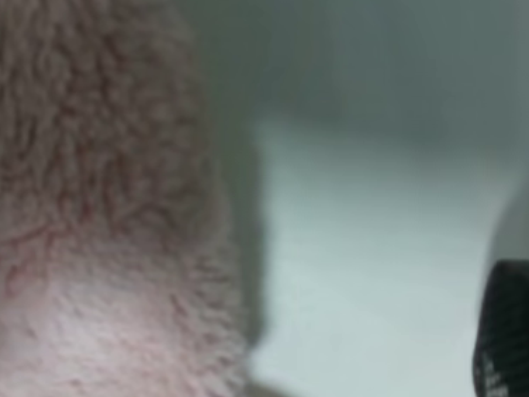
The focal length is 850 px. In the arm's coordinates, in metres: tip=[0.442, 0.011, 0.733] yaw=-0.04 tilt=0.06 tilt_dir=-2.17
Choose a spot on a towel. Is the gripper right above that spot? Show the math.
Towel: pixel (221, 248)
Spot straight below the gripper: (169, 336)
Gap right in the picture: about 0.006 m
Gap up in the picture: about 0.021 m
Picture right, in the arm's axes = (cos(yaw), sin(yaw)) = (cos(-0.04), sin(-0.04)) = (0.999, -0.040)
Picture up, in the arm's axes = (-sin(yaw), cos(yaw)) = (0.040, 0.999)
Move = gap right * picture right + gap up * picture up = 0.006 * (0.999, -0.040) + 0.021 * (0.040, 0.999) = (0.007, 0.021) m
Target = tip + move = (0.442, 0.011) + (0.007, 0.021) = (0.449, 0.032) m
Distance to move = sqrt(0.007^2 + 0.021^2) = 0.022 m
Lined up (within 0.02 m)? 0.022 >= 0.02, so no
